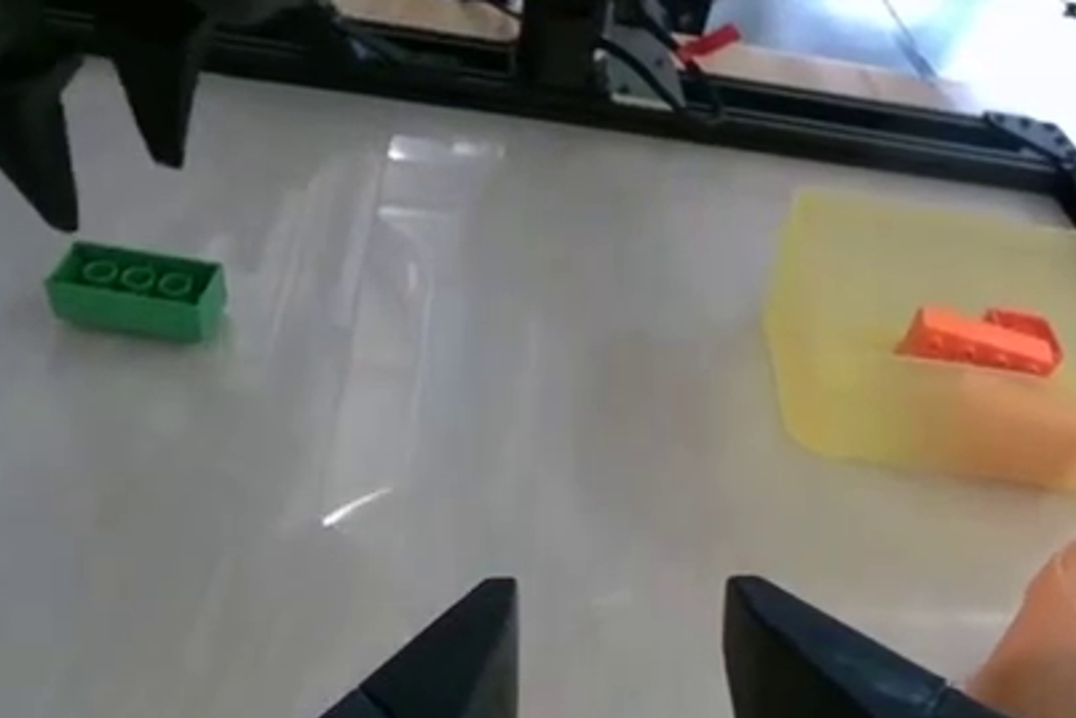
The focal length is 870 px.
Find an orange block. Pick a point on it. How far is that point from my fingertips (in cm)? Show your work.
Where the fingertips would meet: pixel (644, 621), depth: about 10.9 cm
Orange block: pixel (948, 336), depth: about 41.5 cm
Ahead = object depth - fingertip depth = 41.5 - 10.9 = 30.6 cm
Right of the fingertips: about 17.6 cm
Down from the fingertips: about -8.4 cm
Total distance = sqrt(ahead^2 + right^2 + down^2) = sqrt(30.6^2 + 17.6^2 + (-8.4)^2) = 36.3 cm
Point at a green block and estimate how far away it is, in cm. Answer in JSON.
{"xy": [121, 290], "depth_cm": 36.5}
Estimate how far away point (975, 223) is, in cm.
44.6
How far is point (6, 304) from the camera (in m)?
0.376
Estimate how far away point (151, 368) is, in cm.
36.4
